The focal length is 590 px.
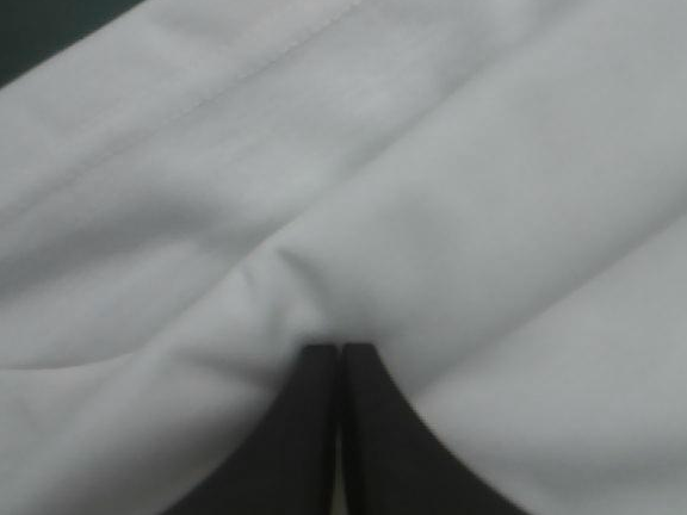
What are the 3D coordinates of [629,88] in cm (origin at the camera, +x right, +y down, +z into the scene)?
(6.2, -3.7, 12.8)

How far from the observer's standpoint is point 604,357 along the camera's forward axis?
13.6 cm

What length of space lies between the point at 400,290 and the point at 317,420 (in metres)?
0.04

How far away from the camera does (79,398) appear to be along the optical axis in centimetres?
12.1

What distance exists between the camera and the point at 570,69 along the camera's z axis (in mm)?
126

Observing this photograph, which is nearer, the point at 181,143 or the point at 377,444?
the point at 377,444

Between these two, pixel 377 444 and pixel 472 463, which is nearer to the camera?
pixel 377 444

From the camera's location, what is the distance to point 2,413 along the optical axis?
0.390ft

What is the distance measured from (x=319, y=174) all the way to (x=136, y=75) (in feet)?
0.13

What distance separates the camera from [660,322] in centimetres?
13.8

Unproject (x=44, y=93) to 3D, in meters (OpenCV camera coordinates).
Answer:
(-0.057, -0.031, 0.111)

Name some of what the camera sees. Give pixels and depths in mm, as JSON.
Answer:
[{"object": "white T-shirt", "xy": [438, 153], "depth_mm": 123}]

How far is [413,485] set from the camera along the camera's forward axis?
0.07 m

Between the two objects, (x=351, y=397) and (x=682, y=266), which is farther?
(x=682, y=266)

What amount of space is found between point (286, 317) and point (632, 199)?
0.08m

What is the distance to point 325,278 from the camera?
0.400ft

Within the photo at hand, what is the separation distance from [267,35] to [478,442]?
0.322ft

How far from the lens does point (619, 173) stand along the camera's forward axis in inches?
5.09
